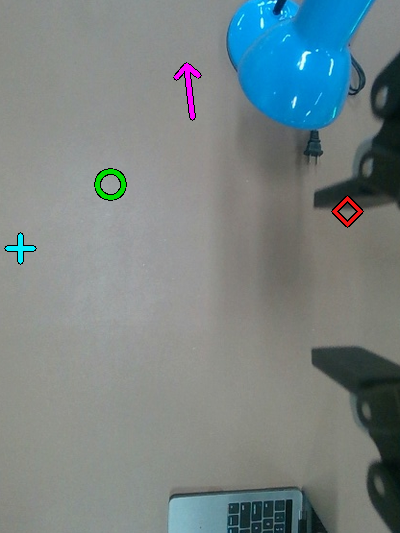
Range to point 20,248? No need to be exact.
Around 53 cm
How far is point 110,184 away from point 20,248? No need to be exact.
Around 16 cm
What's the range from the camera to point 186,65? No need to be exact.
Around 54 cm
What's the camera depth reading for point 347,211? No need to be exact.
Around 59 cm
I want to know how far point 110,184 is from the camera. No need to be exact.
Around 54 cm
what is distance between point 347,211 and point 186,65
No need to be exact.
Around 34 cm
